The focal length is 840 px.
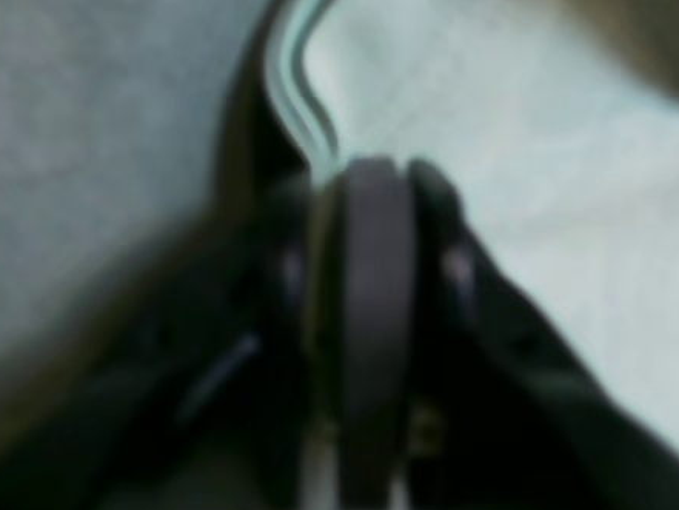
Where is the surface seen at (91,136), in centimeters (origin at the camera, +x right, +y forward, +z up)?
(-3.1, 10.6, 1.5)

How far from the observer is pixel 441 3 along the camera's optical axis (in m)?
0.12

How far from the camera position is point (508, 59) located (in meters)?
0.13

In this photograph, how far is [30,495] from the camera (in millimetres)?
65

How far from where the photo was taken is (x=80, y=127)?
0.347ft

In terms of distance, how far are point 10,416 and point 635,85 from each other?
10.8 centimetres

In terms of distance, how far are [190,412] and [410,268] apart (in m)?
0.03

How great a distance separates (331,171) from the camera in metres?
0.12

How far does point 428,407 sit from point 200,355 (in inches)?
1.19

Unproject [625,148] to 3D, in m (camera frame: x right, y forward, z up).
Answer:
(0.047, 0.138, 0.017)

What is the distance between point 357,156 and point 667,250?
0.06m

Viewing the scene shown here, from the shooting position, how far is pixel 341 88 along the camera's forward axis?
0.12 meters

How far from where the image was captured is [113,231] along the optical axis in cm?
10.9

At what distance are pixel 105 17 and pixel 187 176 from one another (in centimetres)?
2.2

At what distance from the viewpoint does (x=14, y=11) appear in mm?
101

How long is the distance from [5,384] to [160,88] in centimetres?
4.3

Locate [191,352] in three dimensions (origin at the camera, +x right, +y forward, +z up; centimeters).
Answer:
(-1.5, 8.3, -1.0)

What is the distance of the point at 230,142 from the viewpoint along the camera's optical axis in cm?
11.3
